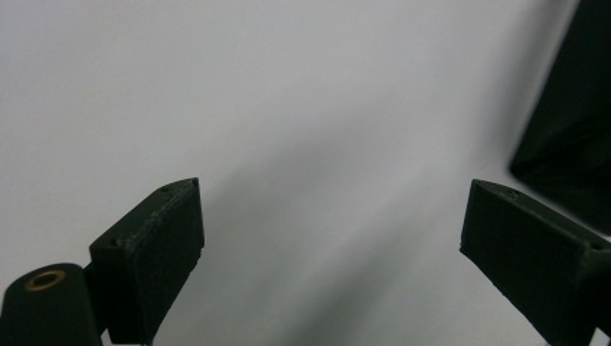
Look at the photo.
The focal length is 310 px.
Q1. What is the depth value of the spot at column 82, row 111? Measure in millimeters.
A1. 164

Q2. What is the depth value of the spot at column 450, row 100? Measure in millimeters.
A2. 174

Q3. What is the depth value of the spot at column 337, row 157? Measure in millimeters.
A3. 158

